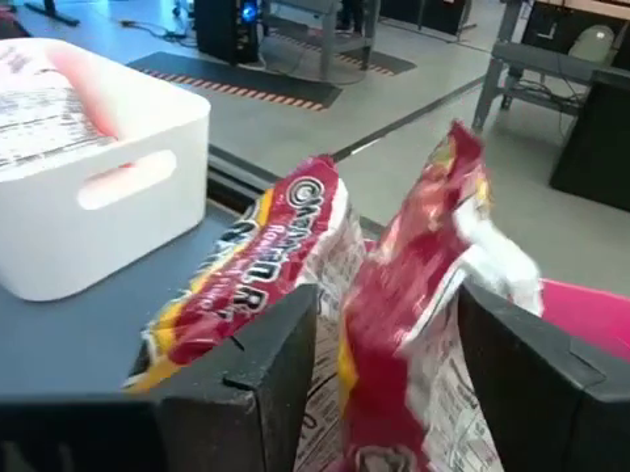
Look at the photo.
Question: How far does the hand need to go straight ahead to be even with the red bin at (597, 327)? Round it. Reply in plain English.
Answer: Estimated 7 centimetres.

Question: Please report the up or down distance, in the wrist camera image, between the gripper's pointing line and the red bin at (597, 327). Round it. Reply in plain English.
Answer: Offset is 5 centimetres down.

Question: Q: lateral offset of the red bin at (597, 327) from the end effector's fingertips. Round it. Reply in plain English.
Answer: 10 centimetres to the right.

